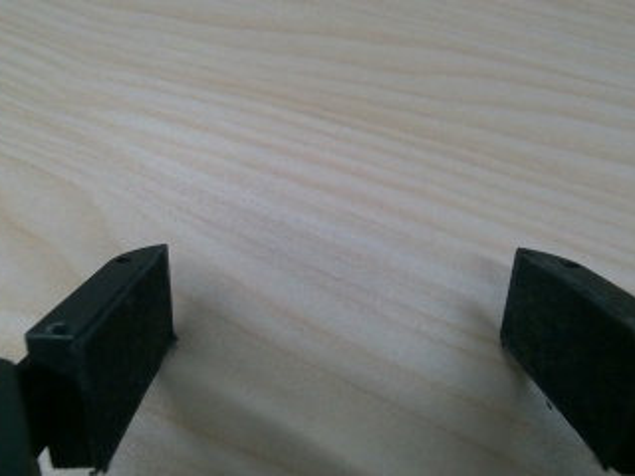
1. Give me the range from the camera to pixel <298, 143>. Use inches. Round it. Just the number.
5
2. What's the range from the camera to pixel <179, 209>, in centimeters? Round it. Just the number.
12
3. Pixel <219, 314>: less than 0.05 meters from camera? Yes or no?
no
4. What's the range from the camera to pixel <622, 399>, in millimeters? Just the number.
63
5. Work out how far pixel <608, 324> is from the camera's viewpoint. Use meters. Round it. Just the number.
0.07
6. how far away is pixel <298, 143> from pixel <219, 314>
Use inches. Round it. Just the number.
2
